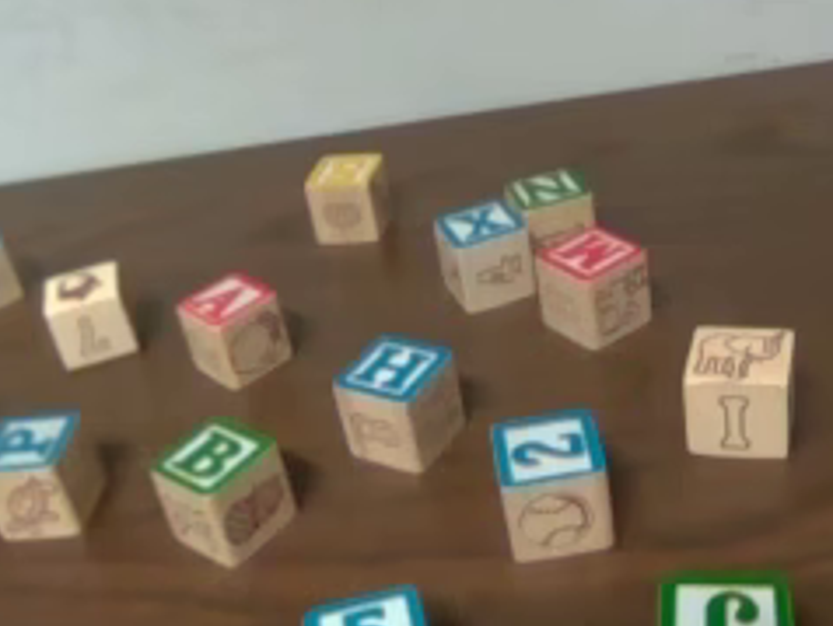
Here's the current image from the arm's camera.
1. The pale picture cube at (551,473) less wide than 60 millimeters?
Yes.
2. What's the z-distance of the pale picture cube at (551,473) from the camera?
318 millimeters.
